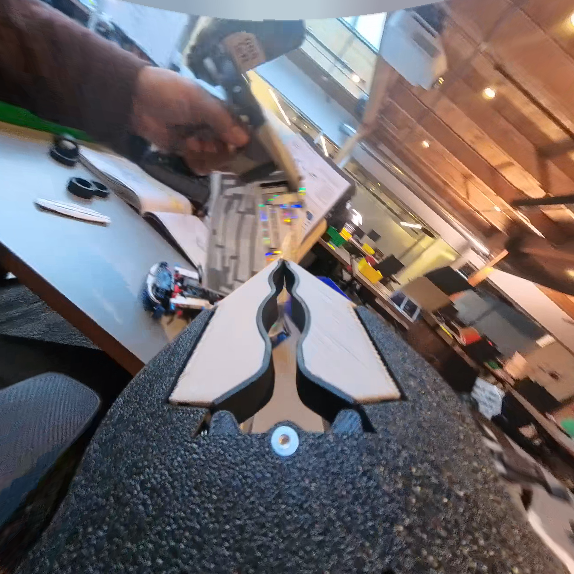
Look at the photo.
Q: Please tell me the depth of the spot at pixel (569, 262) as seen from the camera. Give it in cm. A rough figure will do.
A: about 449 cm
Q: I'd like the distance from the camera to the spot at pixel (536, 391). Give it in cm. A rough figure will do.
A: about 330 cm
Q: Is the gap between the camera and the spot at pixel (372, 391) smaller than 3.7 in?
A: yes
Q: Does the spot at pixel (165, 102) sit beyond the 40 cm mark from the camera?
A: no
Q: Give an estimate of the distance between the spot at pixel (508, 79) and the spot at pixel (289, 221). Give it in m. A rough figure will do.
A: about 4.58 m
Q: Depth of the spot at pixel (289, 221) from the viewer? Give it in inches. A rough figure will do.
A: about 10 in
